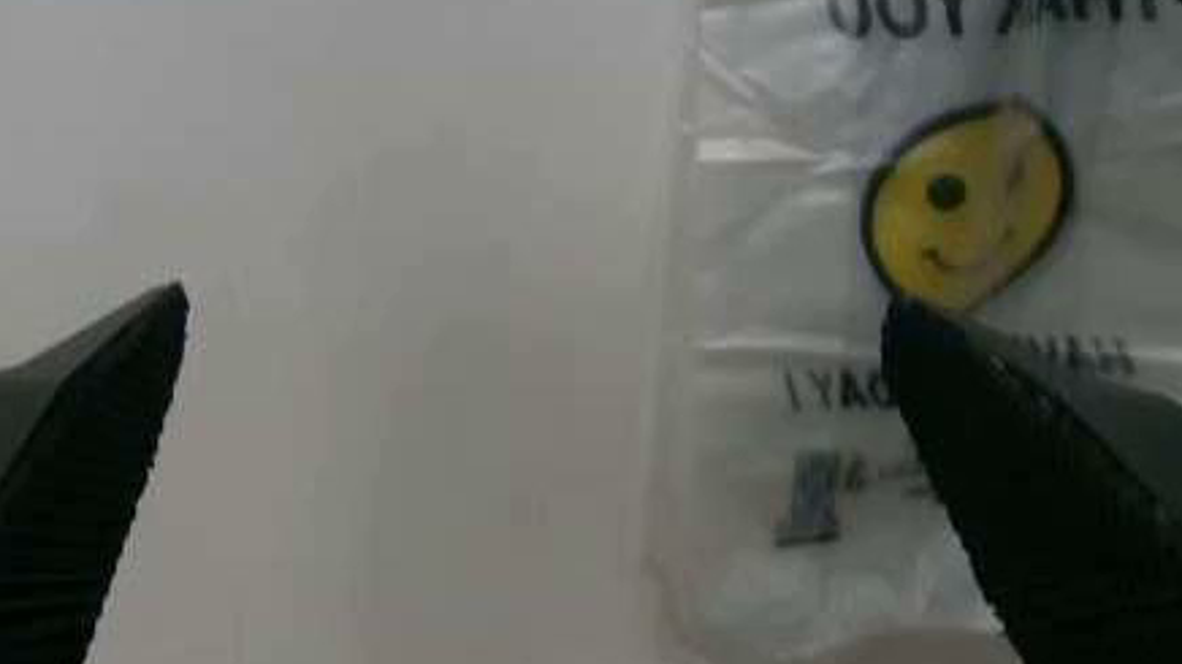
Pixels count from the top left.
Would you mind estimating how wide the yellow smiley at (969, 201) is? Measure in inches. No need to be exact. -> 4
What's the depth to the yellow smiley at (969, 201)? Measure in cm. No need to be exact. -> 44
